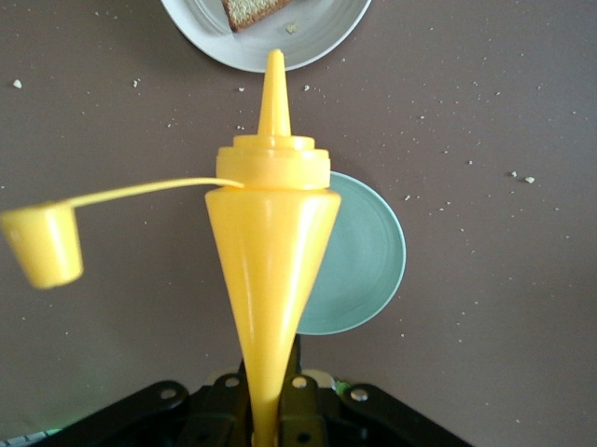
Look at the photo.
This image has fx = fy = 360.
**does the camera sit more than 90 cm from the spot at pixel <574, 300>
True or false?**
false

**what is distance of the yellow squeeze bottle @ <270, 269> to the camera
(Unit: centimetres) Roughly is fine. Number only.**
11

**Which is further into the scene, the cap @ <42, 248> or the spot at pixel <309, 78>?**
spot at pixel <309, 78>

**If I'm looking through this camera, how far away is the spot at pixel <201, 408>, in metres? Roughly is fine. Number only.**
0.10

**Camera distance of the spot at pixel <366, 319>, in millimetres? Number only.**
410

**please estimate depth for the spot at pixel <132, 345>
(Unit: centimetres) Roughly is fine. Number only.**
49

